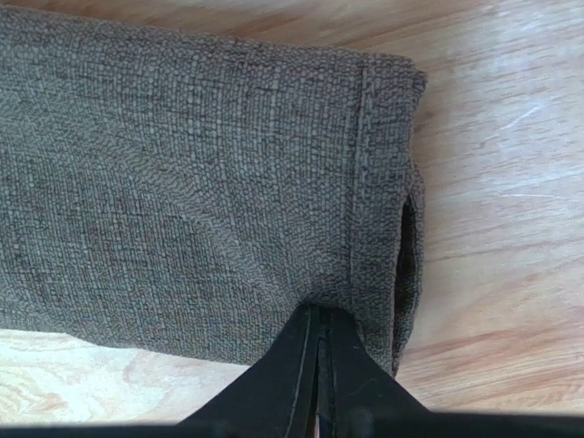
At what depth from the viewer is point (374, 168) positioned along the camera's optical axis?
0.370 ft

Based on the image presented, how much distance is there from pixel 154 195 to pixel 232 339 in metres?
0.043

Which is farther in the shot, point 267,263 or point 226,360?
point 226,360

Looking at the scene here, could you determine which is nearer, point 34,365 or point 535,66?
point 535,66

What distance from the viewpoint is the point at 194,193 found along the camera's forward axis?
0.127 metres

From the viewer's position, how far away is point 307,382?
9.5cm

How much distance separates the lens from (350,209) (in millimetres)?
118

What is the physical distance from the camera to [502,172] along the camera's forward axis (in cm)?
13.3

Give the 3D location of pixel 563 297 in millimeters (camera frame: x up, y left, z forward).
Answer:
(-20, -69, 143)

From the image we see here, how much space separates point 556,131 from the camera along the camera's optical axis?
0.417ft

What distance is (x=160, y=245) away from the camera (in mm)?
140

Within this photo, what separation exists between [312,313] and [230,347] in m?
0.029

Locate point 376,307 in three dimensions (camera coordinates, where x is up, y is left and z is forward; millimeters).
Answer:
(-20, -19, 128)

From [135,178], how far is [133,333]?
4.6cm

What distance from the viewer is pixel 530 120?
0.417ft

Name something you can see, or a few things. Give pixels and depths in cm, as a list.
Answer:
- case [154, 189]: 13.2 cm

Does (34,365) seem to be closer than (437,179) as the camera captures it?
No

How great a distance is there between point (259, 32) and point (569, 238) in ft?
0.284
